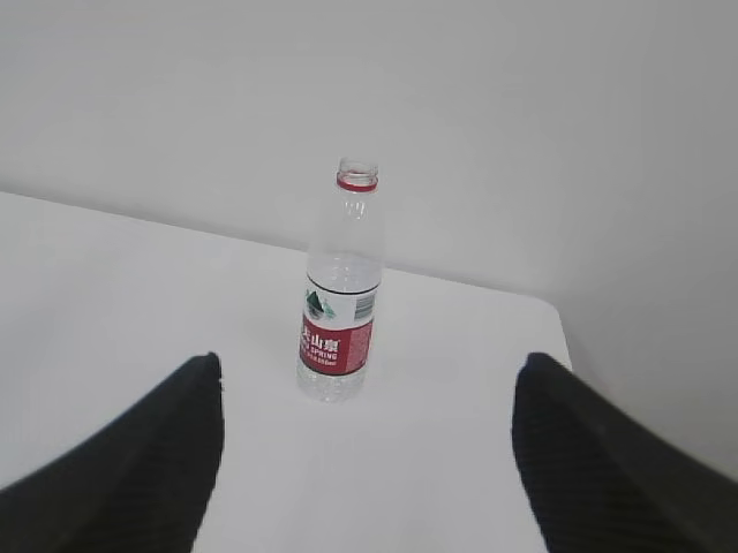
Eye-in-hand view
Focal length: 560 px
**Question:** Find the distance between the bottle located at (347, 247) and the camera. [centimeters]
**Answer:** Approx. 43.6cm.

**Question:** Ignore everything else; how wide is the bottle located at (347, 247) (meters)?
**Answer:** Approx. 0.059m.

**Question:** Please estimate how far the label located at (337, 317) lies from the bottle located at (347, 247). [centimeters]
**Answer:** Approx. 6.2cm.

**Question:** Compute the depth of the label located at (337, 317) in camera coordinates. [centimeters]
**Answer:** Approx. 45.8cm.

